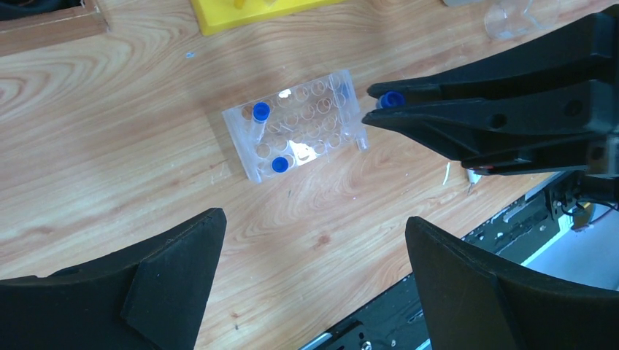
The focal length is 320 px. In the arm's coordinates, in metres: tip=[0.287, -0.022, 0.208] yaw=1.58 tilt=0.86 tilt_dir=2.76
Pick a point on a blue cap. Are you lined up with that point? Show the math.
Blue cap: pixel (280, 165)
Where the gripper would land, going straight down: (239, 178)
Offset right in the picture ≈ 0.019 m
Offset up in the picture ≈ 0.017 m
Picture right, in the arm's axes = (cos(yaw), sin(yaw)) = (cos(1.58), sin(1.58)) = (-0.009, 1.000)
Picture up, in the arm's axes = (-sin(yaw), cos(yaw)) = (-1.000, -0.009)
Move = offset right × picture right + offset up × picture up = 0.019 × (-0.009, 1.000) + 0.017 × (-1.000, -0.009) = (-0.017, 0.019) m
Goal = tip + move = (0.287, -0.022) + (-0.017, 0.019) = (0.270, -0.003) m
Length of the move = √((-0.017)² + 0.019²) = 0.025 m
Lined up (within 0.02 m)? 0.025 ≥ 0.02, so no
